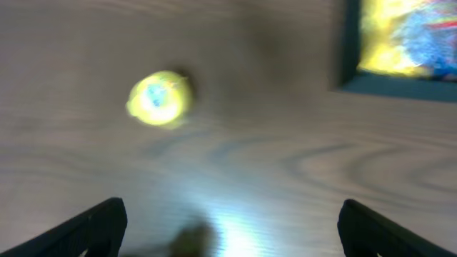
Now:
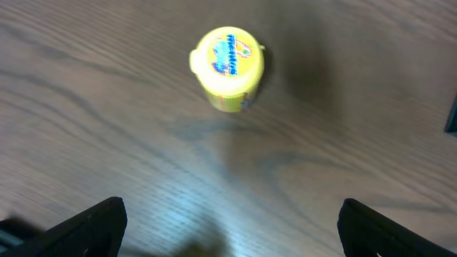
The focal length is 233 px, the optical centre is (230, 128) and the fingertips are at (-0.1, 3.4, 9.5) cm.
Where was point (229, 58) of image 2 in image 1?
[153, 100]
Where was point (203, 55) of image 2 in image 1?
[135, 103]
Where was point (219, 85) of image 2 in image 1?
[156, 118]
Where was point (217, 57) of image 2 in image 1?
[145, 101]
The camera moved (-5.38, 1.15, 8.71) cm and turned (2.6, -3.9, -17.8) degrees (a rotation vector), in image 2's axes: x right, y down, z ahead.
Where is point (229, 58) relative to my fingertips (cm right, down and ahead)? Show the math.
Same point in image 1: (153, 100)
Lens distortion: small
Corrected for the turn = (153, 100) rotated by (-2.6, 3.9, 17.8) degrees = (181, 92)
Disparity in x = 181 - 229 = -48 px
Pixels from centre = 181 - 230 = -49 px
Depth = (focal length * move right - pixels from centre * move ahead) / disparity = (233 * (-5.38) - (-49) * 8.71) / (-48) = (-1253.54 - (-426.79)) / (-48) = -826.75 / (-48) = 17.2 cm
Right of the camera = (x - centre x) * depth / focal length = (229 - 230) * 17.2 / 233 = -0.1 cm
Down from the camera = (y - centre y) * depth / focal length = (58 - 128) * 17.2 / 233 = -5.2 cm
From the fingertips = (right, down, depth) - fingertips = (-0.1, -5.2, 17.2) - (-0.1, 3.4, 9.5) = (0.0, -8.6, 7.7) cm
Between the fingers? no
